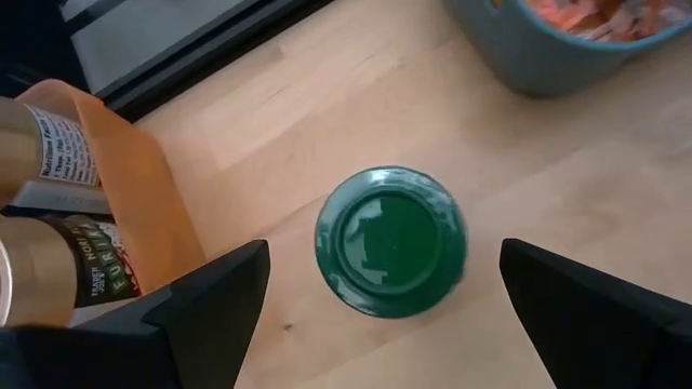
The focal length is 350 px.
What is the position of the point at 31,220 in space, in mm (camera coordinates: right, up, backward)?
(-125, -9, -137)

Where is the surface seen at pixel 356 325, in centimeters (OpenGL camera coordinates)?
(0.5, -7.5, -20.5)

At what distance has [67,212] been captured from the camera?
0.551 feet

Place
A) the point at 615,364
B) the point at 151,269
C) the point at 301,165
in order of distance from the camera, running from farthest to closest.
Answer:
1. the point at 301,165
2. the point at 151,269
3. the point at 615,364

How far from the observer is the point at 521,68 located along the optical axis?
0.566 ft

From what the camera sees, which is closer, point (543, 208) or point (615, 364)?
point (615, 364)

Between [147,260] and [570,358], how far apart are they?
17.7 centimetres

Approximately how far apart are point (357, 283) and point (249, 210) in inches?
5.52

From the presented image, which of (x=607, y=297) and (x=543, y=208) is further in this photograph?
(x=543, y=208)

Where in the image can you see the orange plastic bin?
(131, 205)

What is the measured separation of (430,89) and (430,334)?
5.65 inches

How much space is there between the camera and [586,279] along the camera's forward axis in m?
0.075

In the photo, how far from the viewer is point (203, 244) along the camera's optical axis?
22.7 centimetres

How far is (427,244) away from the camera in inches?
3.90

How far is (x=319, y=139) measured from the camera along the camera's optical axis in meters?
0.221

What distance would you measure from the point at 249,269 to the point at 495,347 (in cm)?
15.9

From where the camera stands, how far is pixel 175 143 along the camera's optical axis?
0.239m

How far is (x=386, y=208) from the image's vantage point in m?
0.101

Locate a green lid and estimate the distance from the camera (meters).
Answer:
[389,240], 0.101 meters
